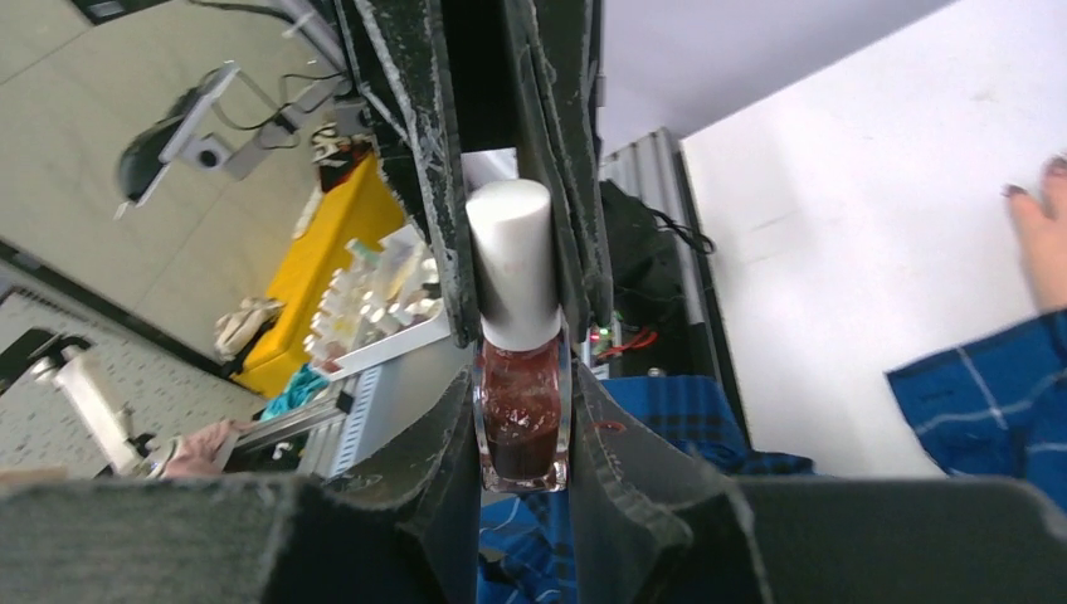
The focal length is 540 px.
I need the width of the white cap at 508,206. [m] 0.014 meters
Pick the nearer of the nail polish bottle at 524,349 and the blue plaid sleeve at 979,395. the nail polish bottle
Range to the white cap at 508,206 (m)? 0.096 meters
